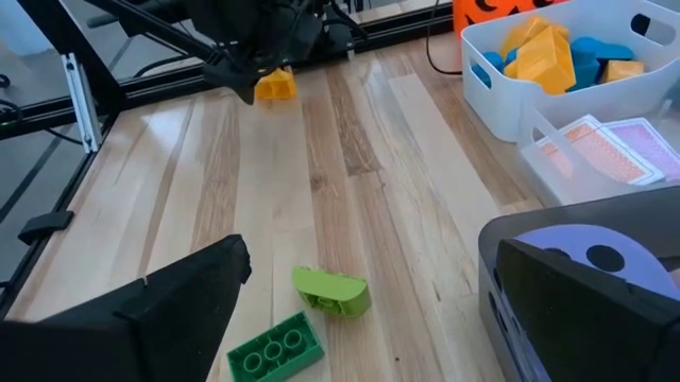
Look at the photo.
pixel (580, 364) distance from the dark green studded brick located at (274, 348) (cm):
22
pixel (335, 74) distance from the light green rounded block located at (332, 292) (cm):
39
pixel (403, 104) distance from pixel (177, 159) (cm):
31
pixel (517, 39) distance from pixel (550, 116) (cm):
13
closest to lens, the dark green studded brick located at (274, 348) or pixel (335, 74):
dark green studded brick located at (274, 348)
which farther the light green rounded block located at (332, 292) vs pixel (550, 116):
pixel (550, 116)
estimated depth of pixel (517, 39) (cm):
40
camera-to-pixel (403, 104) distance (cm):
47
